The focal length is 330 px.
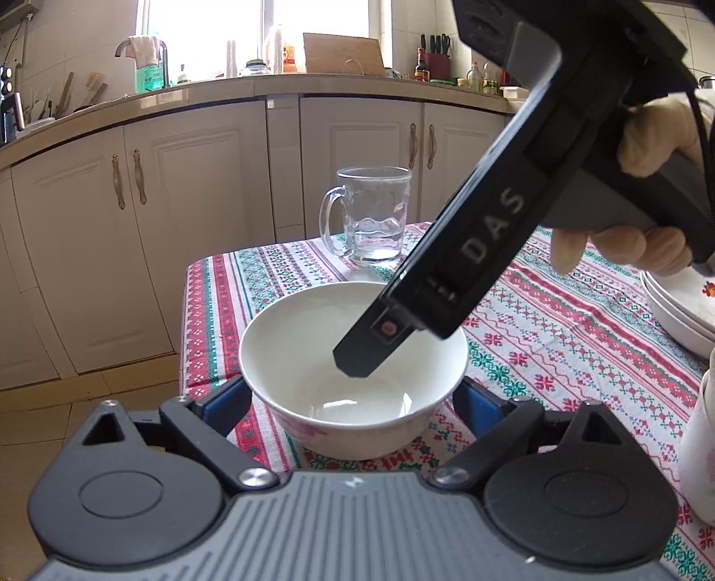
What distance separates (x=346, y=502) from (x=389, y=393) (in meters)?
0.136

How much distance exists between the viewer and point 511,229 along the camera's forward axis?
0.225 ft

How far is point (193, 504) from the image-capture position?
47 mm

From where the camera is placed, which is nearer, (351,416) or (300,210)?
(351,416)

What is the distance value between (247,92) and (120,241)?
1.624 feet

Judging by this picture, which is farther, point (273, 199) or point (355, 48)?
point (355, 48)

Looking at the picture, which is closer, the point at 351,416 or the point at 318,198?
the point at 351,416

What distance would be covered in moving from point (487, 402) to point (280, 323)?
0.383 feet

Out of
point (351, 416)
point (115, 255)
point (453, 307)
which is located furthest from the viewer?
point (115, 255)

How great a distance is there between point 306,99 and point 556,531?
3.001 ft

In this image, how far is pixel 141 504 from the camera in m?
0.044

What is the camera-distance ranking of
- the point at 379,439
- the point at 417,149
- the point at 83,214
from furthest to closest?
the point at 417,149 > the point at 83,214 > the point at 379,439

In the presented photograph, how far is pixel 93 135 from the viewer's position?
0.546m

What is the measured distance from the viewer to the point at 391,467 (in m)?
0.151

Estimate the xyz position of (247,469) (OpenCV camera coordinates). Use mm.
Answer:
(-22, 35, 61)

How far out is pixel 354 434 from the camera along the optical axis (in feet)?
0.377

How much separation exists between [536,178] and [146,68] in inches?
49.94

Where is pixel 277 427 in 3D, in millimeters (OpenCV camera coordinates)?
(-43, 71, 174)

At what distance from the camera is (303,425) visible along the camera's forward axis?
0.375 feet

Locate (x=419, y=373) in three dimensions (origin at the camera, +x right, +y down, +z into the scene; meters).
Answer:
(0.035, 0.039, 0.176)

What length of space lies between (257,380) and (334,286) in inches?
3.03

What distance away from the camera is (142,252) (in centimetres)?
74.7

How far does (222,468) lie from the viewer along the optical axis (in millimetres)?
60
